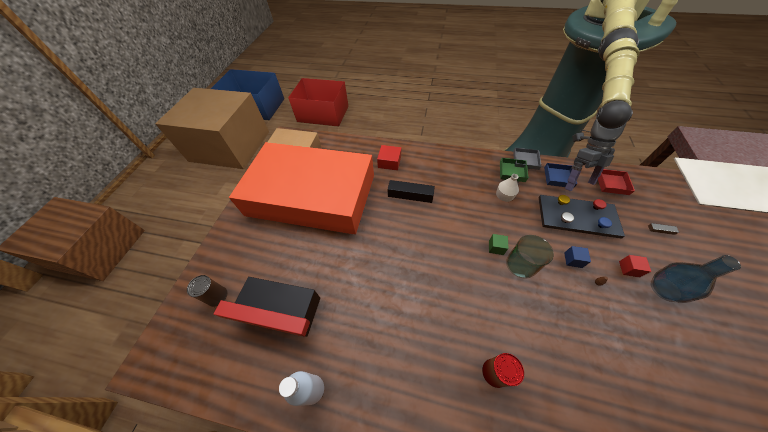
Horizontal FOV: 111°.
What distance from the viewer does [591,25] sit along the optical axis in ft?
3.658

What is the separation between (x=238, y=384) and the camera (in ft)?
2.437

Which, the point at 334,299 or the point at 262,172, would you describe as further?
the point at 262,172

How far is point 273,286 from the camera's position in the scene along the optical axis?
0.814 metres

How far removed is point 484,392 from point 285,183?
35.59 inches

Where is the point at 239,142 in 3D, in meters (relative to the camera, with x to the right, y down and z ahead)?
(-1.185, -0.603, 2.209)

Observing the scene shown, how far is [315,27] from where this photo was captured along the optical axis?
3873 millimetres

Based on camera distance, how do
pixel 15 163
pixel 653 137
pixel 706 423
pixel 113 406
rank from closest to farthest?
pixel 706 423 → pixel 113 406 → pixel 15 163 → pixel 653 137

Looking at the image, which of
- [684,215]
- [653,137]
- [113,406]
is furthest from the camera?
[653,137]

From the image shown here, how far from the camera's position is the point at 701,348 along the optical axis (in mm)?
749

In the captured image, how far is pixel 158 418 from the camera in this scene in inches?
53.03

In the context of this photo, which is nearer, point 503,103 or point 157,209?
point 157,209

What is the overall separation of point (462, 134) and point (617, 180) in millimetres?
1520

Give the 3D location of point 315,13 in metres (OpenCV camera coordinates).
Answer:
(-1.058, -3.127, 4.160)

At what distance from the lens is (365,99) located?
2.824 meters

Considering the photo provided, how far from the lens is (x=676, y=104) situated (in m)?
2.584

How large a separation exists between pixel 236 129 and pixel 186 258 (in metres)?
1.045

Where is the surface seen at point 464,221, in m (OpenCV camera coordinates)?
(0.302, 0.021, 1.013)

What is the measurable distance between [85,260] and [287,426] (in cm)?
188.7

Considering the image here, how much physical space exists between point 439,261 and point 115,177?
2.899m

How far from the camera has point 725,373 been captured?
0.715 m

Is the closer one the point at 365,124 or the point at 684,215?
the point at 684,215

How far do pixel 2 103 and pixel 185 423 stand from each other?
2.224m
